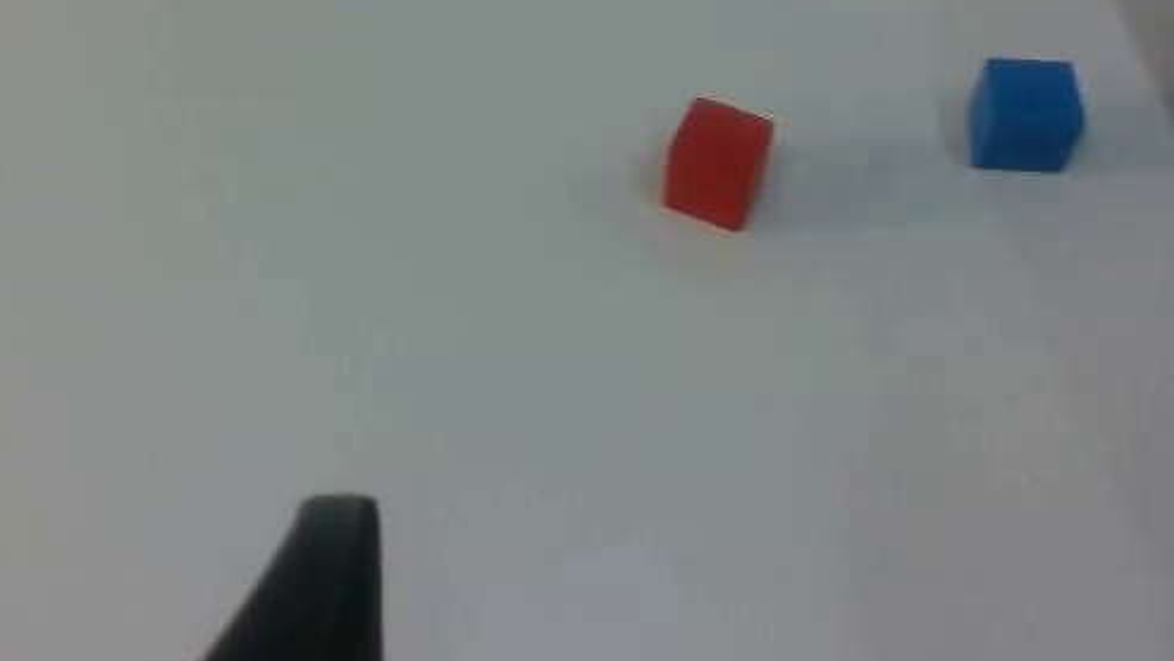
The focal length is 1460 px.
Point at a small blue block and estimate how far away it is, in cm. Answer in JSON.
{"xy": [1027, 110], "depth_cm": 49.1}
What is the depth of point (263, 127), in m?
0.54
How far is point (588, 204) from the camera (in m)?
0.51
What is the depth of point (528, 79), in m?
0.55
